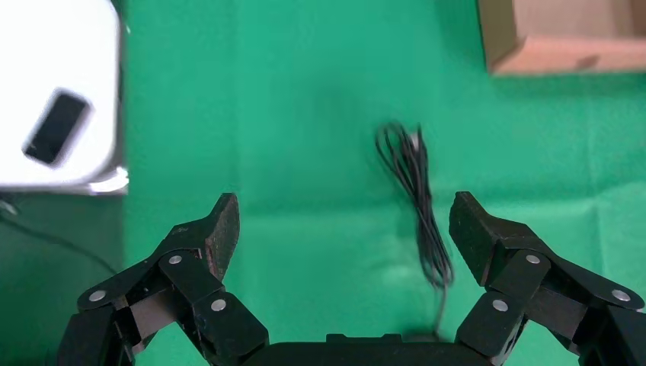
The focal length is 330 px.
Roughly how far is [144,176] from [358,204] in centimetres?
18.9

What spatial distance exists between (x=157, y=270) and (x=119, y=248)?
21.5 cm

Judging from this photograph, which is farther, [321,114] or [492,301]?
[321,114]

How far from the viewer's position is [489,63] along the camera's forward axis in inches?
12.92

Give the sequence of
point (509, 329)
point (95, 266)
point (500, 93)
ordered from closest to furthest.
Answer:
1. point (509, 329)
2. point (95, 266)
3. point (500, 93)

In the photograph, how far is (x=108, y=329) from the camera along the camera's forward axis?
7.7cm

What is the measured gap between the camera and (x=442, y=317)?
308 millimetres

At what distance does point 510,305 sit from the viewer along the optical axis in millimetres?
80

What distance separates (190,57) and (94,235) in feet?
0.570

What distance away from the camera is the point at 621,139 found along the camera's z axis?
34.7 cm

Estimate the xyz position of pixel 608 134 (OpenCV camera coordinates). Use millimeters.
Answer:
(298, -55, 346)

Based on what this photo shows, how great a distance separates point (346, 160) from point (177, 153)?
0.150 meters

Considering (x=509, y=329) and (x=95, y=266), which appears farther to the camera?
(x=95, y=266)

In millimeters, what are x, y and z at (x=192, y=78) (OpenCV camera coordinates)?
(-119, -96, 296)

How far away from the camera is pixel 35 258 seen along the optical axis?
0.267 metres

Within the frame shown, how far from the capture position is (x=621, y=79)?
35.3 centimetres

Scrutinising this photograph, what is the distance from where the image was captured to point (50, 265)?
0.881 ft

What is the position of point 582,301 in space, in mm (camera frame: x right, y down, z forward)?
(71, 32, 91)

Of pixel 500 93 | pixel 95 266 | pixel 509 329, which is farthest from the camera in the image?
pixel 500 93

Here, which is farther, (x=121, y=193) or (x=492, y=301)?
(x=121, y=193)

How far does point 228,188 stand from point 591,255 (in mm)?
362

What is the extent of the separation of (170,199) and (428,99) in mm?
257

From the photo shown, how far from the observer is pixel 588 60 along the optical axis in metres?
0.317
